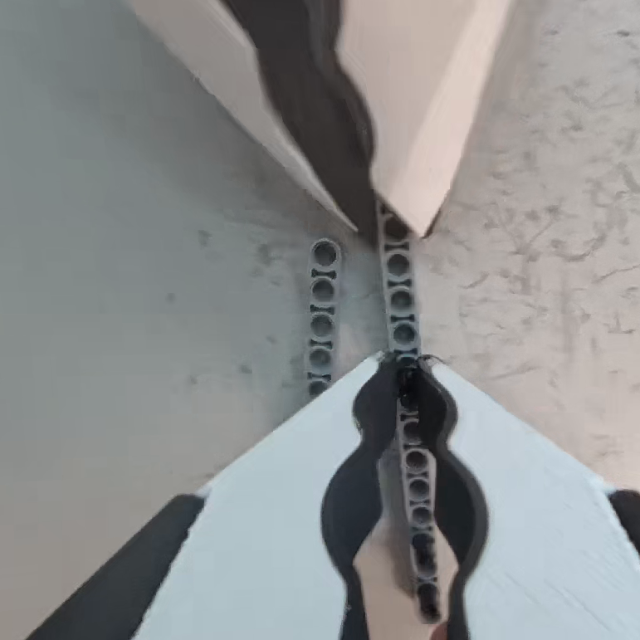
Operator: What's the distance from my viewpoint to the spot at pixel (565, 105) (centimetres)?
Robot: 14.6 centimetres
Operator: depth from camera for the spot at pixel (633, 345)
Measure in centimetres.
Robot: 15.5 centimetres
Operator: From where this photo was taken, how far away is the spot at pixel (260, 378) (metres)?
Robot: 0.170 metres
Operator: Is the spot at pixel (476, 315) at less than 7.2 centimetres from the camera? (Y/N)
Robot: N
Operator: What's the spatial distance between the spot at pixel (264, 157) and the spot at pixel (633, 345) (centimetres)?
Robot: 9.6 centimetres
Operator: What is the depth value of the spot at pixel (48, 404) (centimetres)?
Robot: 17.8 centimetres
